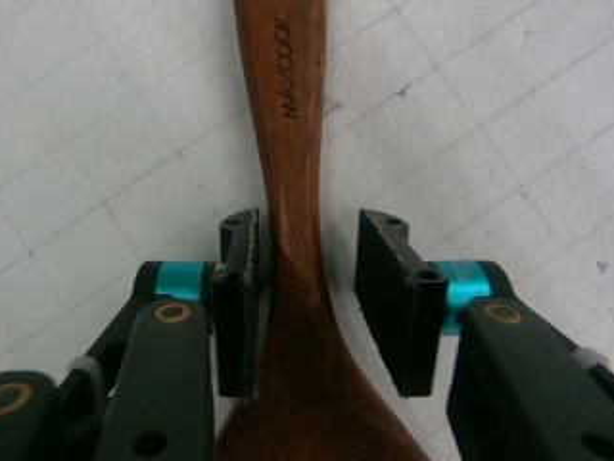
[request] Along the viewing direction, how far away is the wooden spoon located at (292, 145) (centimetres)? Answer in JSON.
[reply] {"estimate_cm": 8.8}
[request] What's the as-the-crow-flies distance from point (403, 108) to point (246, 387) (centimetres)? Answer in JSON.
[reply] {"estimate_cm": 8.2}
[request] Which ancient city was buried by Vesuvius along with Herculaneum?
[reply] Pompeii
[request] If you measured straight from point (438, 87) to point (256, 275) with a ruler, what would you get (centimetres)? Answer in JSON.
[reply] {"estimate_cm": 7.5}
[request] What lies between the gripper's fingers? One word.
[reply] spoon
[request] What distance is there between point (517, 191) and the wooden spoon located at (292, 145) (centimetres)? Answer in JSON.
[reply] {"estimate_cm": 6.5}
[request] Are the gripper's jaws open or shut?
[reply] open
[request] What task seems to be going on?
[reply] grasping a wooden utensil
